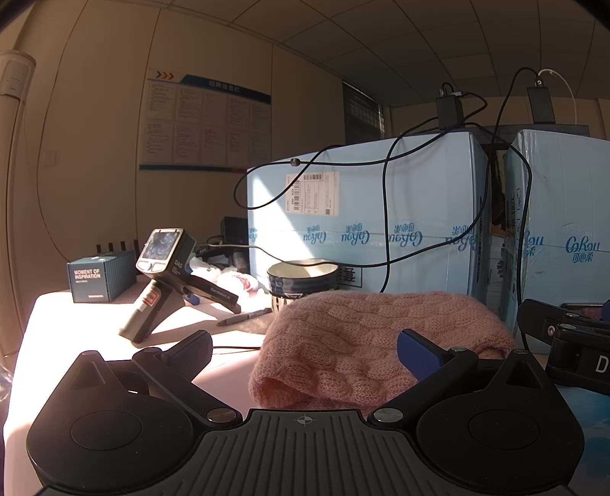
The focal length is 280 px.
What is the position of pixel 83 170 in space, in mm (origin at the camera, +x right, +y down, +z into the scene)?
(-1340, -553, 1253)

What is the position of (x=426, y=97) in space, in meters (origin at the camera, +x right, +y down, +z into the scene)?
(1.669, -2.313, 3.234)

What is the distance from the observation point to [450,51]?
2007mm

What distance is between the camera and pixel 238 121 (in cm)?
203.9

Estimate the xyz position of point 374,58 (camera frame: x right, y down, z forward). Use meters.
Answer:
(0.727, -2.176, 2.409)

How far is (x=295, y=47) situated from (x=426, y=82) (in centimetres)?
169.4

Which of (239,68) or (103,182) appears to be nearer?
(103,182)

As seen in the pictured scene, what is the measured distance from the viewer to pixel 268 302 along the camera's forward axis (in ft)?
1.66

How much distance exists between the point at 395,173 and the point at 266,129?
219.8 centimetres

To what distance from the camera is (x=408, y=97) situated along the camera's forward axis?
3332mm

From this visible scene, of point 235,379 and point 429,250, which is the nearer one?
point 235,379

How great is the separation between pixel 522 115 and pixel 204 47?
3.72m

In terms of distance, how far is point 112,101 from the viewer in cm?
129.4

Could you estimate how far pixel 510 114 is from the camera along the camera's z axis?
2.63 m

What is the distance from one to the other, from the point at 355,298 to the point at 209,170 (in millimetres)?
1948

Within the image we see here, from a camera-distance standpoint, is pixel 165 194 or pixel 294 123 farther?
pixel 294 123

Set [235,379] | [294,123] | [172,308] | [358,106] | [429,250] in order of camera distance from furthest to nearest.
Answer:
[358,106], [294,123], [172,308], [429,250], [235,379]

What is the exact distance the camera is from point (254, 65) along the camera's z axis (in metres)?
2.05

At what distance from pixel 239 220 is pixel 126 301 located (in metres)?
0.32

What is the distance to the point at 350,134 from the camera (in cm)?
318.3

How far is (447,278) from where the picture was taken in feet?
1.11

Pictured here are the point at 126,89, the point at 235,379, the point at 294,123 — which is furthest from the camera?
the point at 294,123

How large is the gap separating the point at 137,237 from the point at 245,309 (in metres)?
1.49
